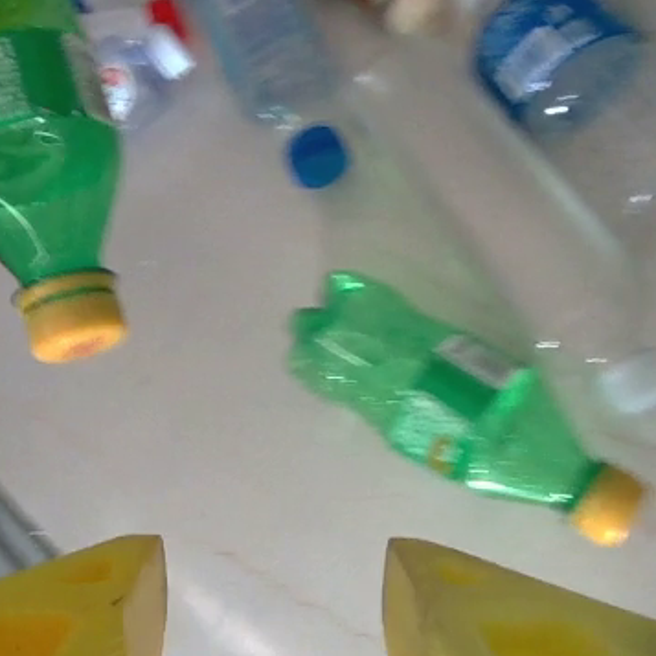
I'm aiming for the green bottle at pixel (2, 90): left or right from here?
Left, I think.

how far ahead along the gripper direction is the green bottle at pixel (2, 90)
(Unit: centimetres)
15.2 centimetres.

